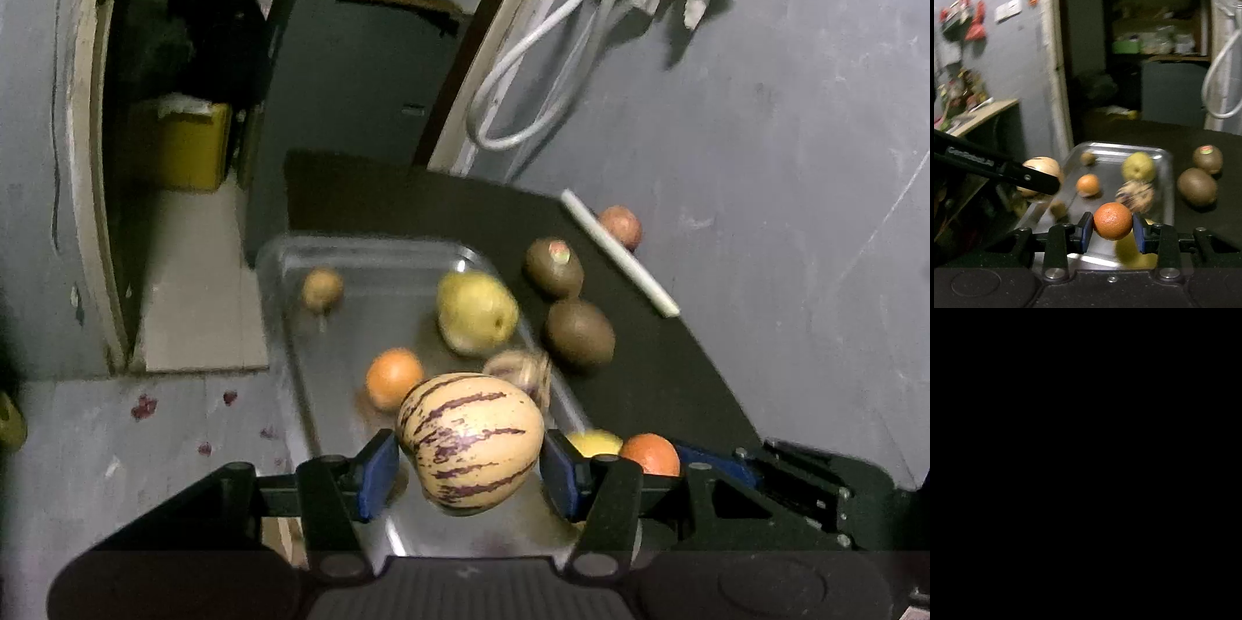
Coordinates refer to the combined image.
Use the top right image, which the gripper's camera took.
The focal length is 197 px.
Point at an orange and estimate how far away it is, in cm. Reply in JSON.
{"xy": [1113, 220], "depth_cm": 14.0}
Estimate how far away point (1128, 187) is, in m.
0.27
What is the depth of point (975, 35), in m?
0.69
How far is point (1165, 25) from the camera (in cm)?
152.0
